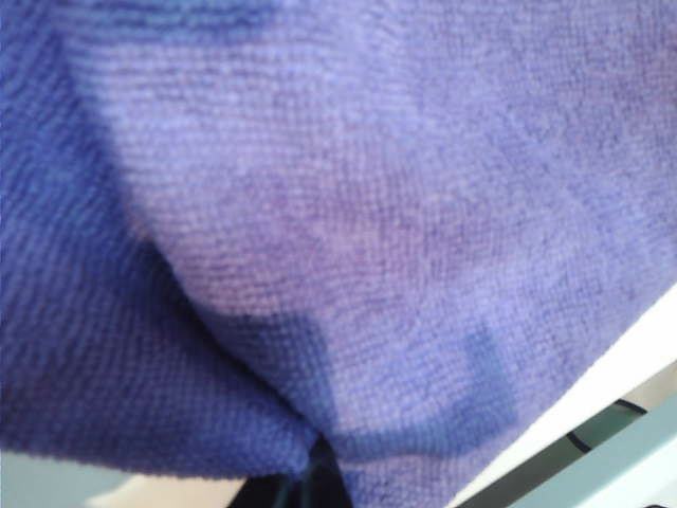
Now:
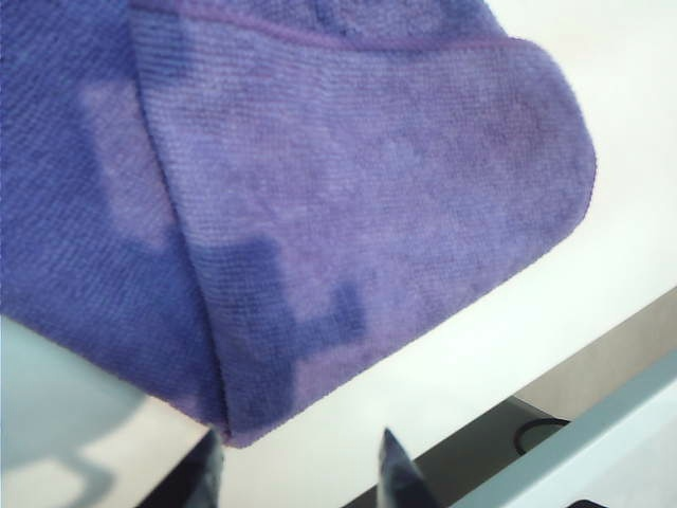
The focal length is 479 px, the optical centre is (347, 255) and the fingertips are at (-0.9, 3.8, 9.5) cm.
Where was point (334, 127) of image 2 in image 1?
[419, 94]
